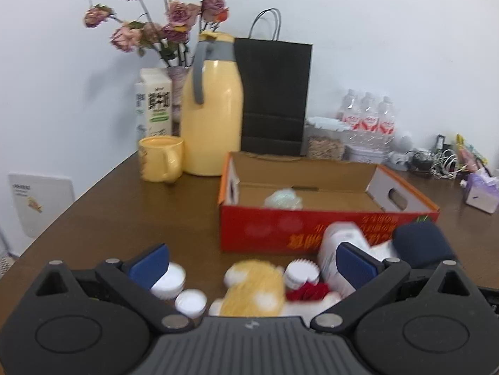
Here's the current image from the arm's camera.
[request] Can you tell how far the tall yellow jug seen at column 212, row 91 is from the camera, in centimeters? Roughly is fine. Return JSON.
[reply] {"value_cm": 51}
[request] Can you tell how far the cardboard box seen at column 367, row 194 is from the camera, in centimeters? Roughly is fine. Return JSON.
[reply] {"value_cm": 55}
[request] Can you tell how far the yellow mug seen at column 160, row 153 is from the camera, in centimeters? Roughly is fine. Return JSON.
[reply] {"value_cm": 50}
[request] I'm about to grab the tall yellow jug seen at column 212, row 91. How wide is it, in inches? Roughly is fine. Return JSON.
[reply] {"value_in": 5}
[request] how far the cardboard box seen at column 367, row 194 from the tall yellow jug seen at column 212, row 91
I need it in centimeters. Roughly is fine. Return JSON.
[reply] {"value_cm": 40}
